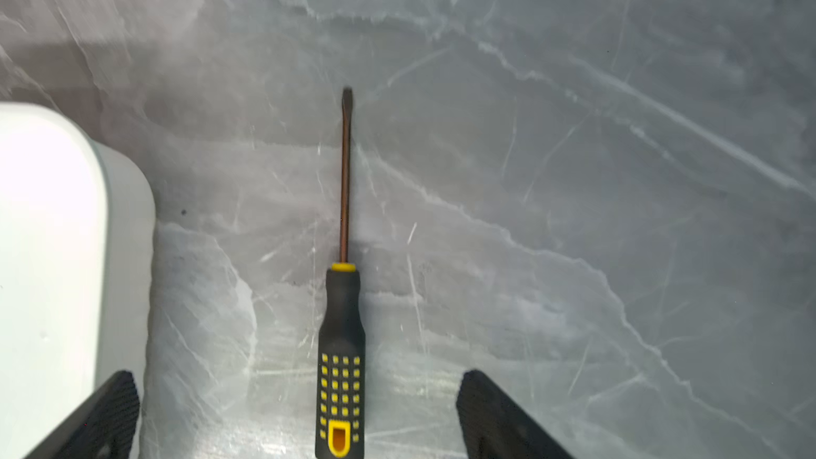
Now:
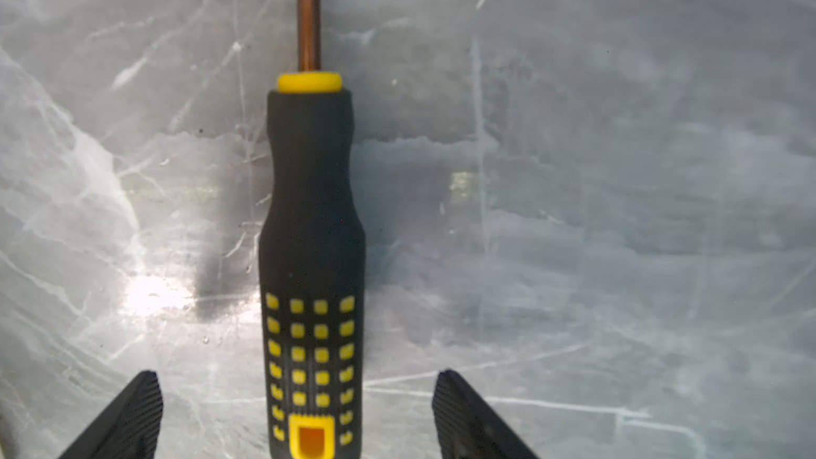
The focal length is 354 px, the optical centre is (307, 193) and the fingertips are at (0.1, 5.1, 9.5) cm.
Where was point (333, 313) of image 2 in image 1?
[351, 364]
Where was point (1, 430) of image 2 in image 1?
out of view
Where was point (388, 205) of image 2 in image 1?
[376, 324]
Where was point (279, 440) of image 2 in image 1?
[322, 438]
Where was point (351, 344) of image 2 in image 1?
[358, 382]
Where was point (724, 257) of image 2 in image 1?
[537, 362]
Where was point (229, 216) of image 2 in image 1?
[302, 324]
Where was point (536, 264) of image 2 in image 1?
[450, 361]
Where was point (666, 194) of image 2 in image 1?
[501, 327]
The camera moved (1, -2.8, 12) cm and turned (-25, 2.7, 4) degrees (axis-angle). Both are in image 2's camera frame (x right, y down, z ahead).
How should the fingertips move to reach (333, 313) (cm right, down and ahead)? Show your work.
Match in image 1: (351, 364)
Lens distortion: small, but non-square pixels can throw off triangulation
Depth ≈ 7.5 cm
Right of the camera ≈ 0.6 cm
Down from the camera ≈ 2.4 cm
Offset = (right, down, depth) - fingertips = (0.6, 2.4, 7.5) - (0.1, 5.1, 9.5) = (0.5, -2.7, -2.0) cm
If I closed now, would that point be between the fingertips? no
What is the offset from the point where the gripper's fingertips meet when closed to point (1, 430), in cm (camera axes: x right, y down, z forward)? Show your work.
Match in image 1: out of view, so can't triangulate
Depth ≈ 13.5 cm
Right of the camera ≈ -11.7 cm
Down from the camera ≈ 8.4 cm
Offset = (right, down, depth) - fingertips = (-11.7, 8.4, 13.5) - (0.1, 5.1, 9.5) = (-11.8, 3.3, 4.0) cm
If I closed now, would that point be between the fingertips? no
